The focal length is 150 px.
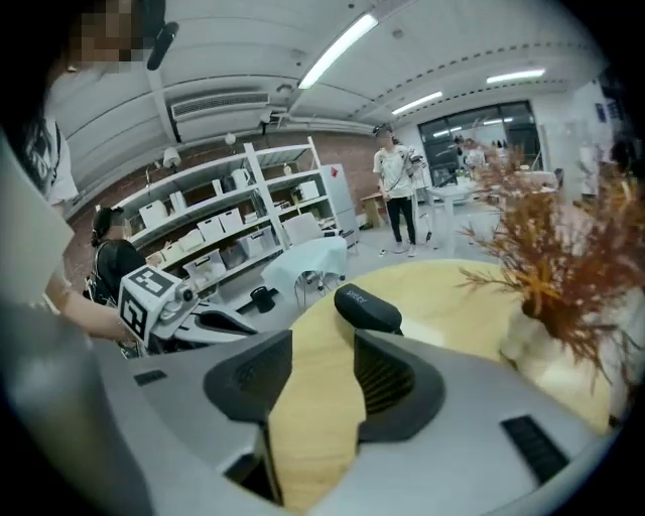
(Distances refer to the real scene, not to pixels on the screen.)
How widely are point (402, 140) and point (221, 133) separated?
16.388 feet

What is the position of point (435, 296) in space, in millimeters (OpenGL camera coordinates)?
(242, -88, -269)

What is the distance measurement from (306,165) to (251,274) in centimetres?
227.3

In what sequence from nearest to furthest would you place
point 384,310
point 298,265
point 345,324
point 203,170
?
point 384,310 → point 345,324 → point 298,265 → point 203,170

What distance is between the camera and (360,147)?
3534 mm

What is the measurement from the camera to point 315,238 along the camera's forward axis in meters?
2.02

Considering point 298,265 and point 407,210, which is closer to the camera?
point 298,265

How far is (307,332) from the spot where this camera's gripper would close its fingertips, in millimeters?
242

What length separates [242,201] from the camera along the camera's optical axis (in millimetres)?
2204

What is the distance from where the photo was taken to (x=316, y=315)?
357mm

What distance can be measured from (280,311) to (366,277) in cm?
149.5

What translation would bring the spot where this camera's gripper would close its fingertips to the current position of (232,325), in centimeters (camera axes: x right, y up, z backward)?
(-12.3, -5.0, -8.8)

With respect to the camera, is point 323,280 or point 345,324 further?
point 323,280

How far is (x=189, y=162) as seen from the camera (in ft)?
5.39

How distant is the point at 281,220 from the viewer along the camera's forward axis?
244.4cm

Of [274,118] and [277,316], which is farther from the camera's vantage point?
[274,118]

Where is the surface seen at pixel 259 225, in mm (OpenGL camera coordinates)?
(-844, 413, -1993)

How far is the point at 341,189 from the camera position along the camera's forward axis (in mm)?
2526

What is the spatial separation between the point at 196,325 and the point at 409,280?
43.5 cm

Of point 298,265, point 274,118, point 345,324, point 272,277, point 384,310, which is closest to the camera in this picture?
point 384,310

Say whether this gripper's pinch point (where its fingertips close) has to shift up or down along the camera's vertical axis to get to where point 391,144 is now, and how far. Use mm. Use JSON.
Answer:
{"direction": "up", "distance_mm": 1327}

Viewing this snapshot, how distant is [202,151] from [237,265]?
1891mm

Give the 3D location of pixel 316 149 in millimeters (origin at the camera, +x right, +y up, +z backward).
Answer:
(-81, 2242, -2854)

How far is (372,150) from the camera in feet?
12.46

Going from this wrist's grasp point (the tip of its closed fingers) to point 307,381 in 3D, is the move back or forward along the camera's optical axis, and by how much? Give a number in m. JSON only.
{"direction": "forward", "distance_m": 0.101}

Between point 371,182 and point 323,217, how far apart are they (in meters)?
2.22

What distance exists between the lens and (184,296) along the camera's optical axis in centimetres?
16.9
